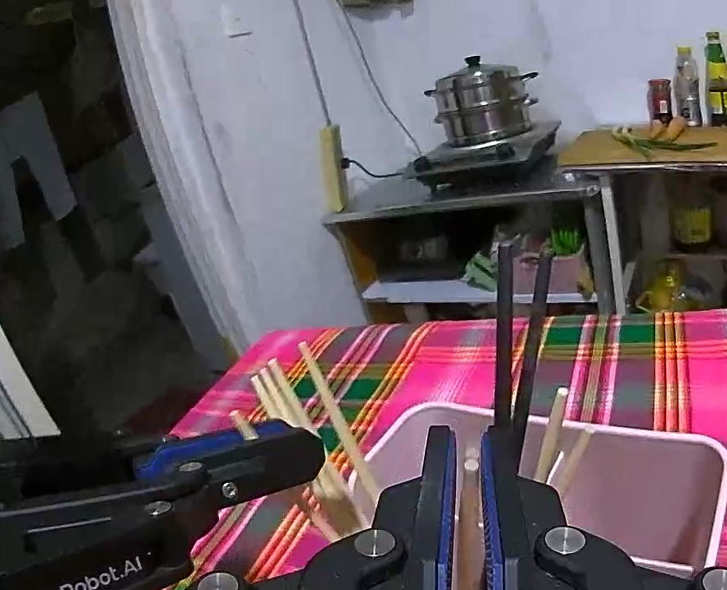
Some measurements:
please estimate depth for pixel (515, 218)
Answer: About 119.1 cm.
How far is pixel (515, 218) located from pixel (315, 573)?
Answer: About 120.4 cm.
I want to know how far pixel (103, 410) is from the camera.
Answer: About 240.1 cm.
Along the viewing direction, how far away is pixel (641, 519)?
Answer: About 18.1 cm.
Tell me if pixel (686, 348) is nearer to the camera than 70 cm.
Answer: Yes.
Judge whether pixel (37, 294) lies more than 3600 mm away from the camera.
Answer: No.
